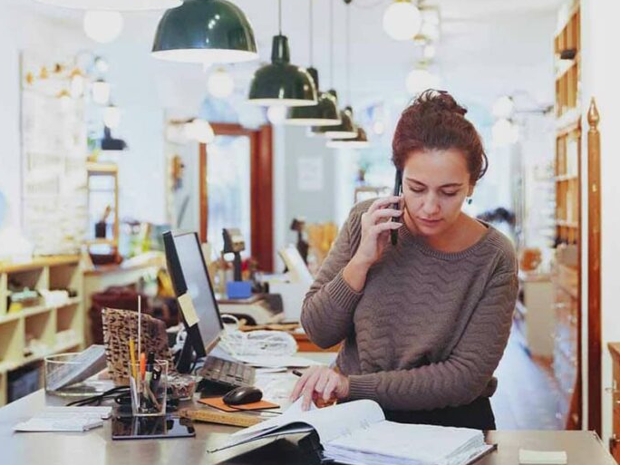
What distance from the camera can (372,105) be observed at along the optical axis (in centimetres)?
1786

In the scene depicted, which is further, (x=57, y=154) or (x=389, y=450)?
(x=57, y=154)

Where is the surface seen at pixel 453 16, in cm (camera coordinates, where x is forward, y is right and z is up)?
(970, 128, 192)

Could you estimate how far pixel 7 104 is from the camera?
336 inches

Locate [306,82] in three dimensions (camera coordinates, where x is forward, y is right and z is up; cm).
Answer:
(492, -1, 68)

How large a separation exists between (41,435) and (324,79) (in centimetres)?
1217

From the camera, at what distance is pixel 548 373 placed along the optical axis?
9866 mm

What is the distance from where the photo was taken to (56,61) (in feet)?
31.3

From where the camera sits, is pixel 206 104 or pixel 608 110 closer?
pixel 608 110

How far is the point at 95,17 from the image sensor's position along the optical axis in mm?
6124

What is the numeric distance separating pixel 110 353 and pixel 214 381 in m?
0.33

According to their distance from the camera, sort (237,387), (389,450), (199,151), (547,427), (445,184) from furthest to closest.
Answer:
(199,151) > (547,427) > (237,387) > (445,184) > (389,450)

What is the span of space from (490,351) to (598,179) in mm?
2806

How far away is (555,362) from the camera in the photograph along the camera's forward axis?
8873mm

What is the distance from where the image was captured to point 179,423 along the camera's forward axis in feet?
8.79

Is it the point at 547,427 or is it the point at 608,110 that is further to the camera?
the point at 547,427

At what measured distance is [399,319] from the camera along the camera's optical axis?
2655 millimetres

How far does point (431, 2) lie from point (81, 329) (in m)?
3.95

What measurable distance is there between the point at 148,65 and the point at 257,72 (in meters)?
7.71

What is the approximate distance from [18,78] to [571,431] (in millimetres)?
6976

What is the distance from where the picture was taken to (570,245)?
27.7ft

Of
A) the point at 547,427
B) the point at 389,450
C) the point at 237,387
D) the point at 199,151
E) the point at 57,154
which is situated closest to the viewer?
the point at 389,450

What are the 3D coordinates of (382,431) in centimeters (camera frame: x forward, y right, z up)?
(236, 16, -43)
